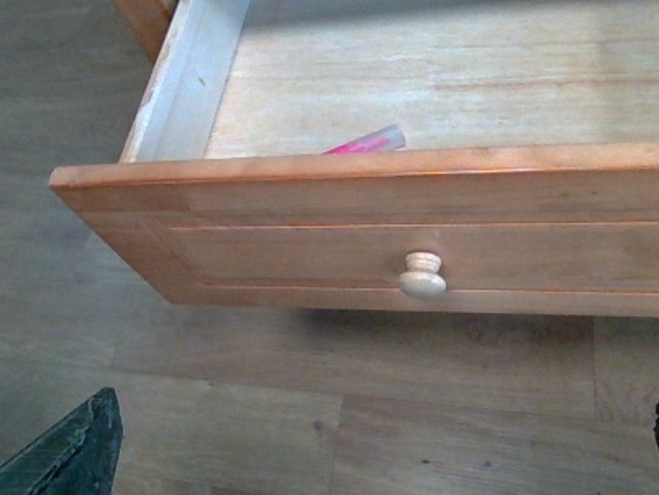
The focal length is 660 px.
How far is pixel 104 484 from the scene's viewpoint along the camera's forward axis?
9.3 cm

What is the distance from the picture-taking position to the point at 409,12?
1.590ft

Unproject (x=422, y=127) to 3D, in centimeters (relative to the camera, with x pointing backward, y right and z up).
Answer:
(-43.1, 6.1, 7.9)

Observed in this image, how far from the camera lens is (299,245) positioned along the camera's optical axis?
0.350 metres

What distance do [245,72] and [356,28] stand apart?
0.090 metres

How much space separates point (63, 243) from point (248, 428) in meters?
0.397

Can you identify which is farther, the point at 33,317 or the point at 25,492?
the point at 33,317

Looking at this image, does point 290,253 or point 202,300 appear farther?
point 202,300

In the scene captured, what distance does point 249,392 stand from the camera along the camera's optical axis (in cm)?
69.2

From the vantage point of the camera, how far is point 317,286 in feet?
1.292

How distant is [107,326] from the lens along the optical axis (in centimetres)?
78.8

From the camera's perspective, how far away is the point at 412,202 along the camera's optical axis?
11.78 inches

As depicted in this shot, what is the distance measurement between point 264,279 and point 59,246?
1.913ft

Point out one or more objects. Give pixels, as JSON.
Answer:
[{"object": "pink marker", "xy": [368, 141]}]

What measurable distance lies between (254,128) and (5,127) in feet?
2.435

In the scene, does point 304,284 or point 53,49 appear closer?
point 304,284

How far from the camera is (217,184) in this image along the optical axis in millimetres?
312

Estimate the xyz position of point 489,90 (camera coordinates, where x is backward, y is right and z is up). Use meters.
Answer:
(-0.432, 0.105, 0.103)
